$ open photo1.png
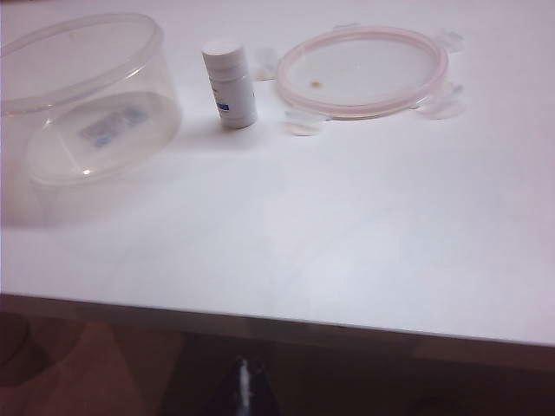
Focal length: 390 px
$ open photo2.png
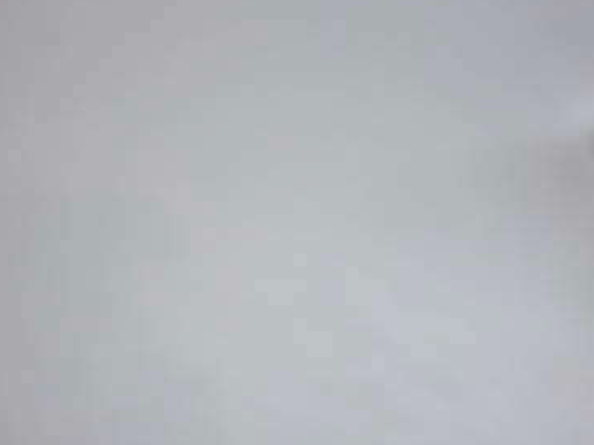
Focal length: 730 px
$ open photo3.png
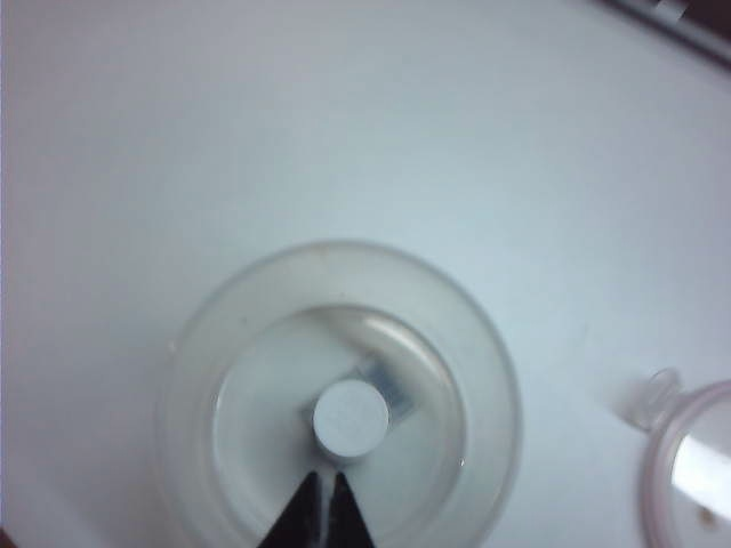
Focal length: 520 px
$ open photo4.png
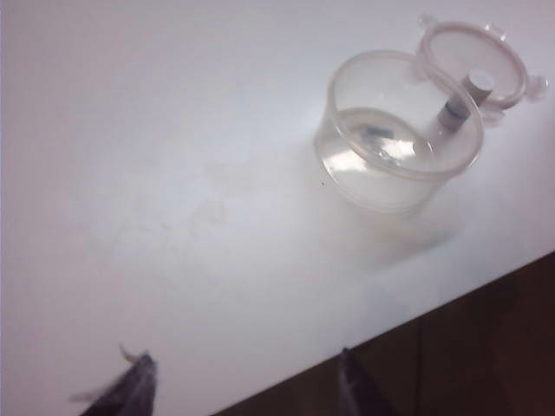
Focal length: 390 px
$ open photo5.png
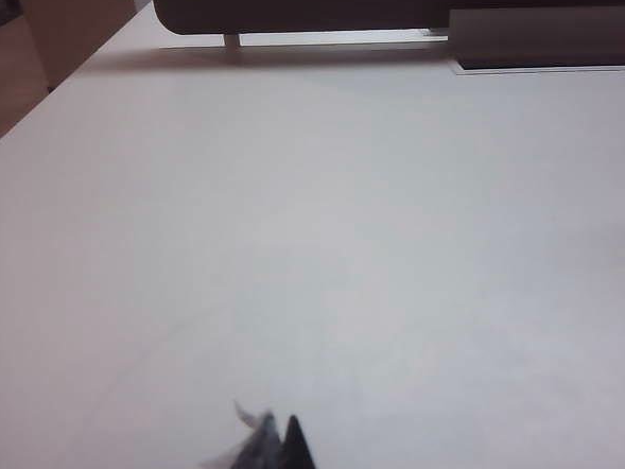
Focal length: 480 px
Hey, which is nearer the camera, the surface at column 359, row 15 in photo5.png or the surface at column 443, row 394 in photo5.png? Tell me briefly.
The surface at column 443, row 394 in photo5.png is nearer.

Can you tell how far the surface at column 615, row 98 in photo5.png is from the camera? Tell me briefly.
About 540 millimeters.

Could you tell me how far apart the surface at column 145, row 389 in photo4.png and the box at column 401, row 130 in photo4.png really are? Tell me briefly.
Approximately 428 millimeters.

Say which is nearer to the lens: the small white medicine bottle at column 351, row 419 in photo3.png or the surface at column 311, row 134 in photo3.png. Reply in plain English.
The small white medicine bottle at column 351, row 419 in photo3.png, it seems.

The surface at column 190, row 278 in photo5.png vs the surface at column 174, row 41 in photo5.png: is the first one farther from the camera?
no

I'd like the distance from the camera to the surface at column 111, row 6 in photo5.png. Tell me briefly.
Depth: 1982 millimeters.

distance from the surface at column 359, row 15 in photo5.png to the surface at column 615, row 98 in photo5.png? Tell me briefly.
They're about 359 millimeters apart.

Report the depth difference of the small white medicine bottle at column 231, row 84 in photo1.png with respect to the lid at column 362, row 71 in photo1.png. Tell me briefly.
Around -63 millimeters, I think.

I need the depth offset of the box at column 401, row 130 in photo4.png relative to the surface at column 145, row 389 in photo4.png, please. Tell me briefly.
By about 370 millimeters.

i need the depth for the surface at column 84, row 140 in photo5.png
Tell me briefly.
It's about 496 millimeters away.

